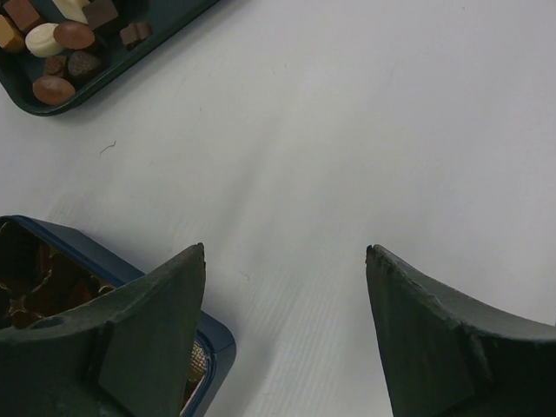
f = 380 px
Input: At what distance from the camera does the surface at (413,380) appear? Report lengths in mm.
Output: The camera is 91mm from the surface at (413,380).
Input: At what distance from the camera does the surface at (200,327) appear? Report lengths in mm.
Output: The camera is 231mm from the surface at (200,327).
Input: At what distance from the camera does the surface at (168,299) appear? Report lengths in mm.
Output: The camera is 104mm from the surface at (168,299).
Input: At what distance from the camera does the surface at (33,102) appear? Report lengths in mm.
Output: The camera is 317mm from the surface at (33,102).
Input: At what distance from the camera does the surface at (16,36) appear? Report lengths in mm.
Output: The camera is 335mm from the surface at (16,36).
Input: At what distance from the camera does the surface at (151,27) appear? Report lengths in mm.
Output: The camera is 339mm from the surface at (151,27).
